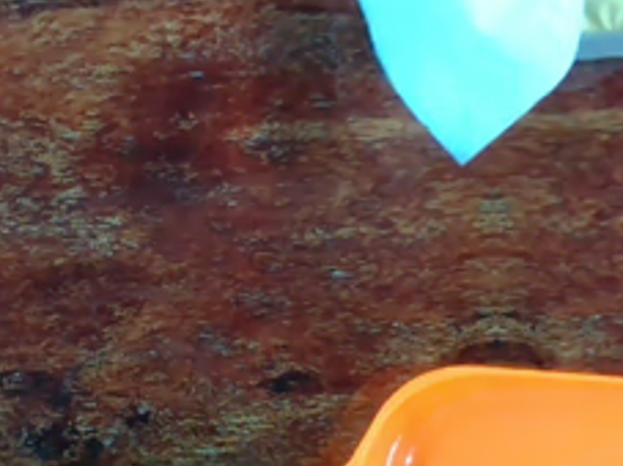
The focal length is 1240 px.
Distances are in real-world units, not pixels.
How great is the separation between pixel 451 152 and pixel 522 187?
0.057 m

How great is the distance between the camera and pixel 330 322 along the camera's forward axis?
450 millimetres

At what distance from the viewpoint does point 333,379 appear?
17.67 inches

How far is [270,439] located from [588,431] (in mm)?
108

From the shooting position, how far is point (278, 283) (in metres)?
0.448

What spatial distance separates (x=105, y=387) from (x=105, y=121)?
96 mm

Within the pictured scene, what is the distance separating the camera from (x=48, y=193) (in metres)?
0.438

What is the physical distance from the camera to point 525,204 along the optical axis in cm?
46.3

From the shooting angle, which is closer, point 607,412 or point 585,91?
point 607,412

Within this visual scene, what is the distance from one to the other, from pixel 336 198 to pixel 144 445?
4.44 inches

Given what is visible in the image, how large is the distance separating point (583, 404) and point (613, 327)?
1.73 inches

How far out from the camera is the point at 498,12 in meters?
0.392

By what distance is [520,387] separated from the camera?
43.1 cm

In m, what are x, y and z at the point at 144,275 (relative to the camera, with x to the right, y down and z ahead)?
(-0.060, 0.015, 0.441)

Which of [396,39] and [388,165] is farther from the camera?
[388,165]

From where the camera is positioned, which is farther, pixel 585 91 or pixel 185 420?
pixel 585 91

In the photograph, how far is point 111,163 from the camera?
0.442 m

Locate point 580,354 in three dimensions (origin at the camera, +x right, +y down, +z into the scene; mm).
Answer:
(96, 45, 462)

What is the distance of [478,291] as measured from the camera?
1.503 feet

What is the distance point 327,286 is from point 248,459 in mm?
69

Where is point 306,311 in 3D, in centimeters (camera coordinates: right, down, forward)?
(-0.2, 2.8, 44.9)
